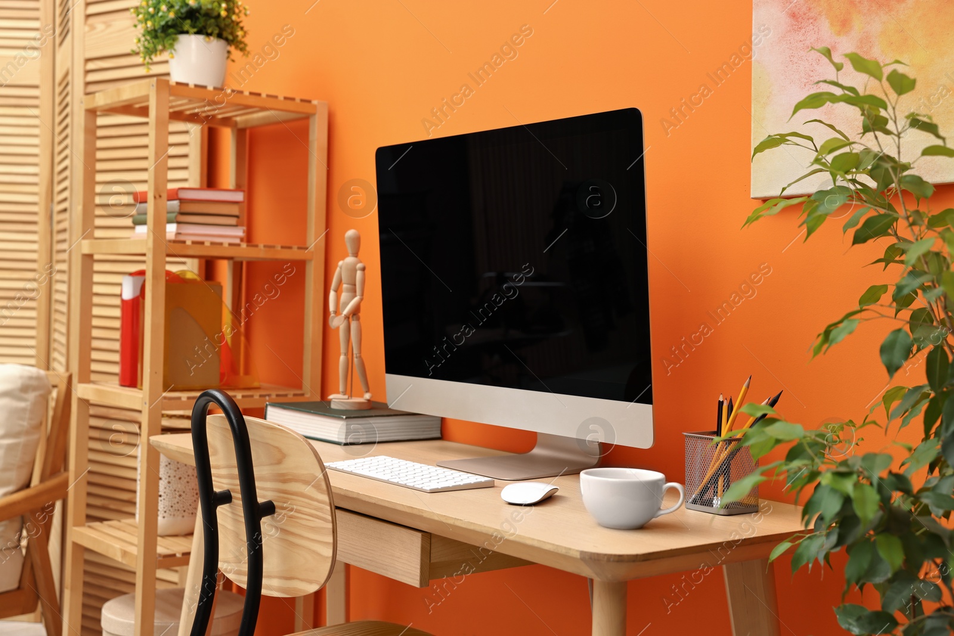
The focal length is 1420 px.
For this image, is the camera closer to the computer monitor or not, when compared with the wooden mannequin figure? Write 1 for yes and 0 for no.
1
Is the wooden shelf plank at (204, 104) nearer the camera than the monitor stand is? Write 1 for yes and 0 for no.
0
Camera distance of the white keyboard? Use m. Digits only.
2.04
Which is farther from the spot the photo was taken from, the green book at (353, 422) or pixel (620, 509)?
green book at (353, 422)
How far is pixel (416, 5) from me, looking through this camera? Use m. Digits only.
2.55
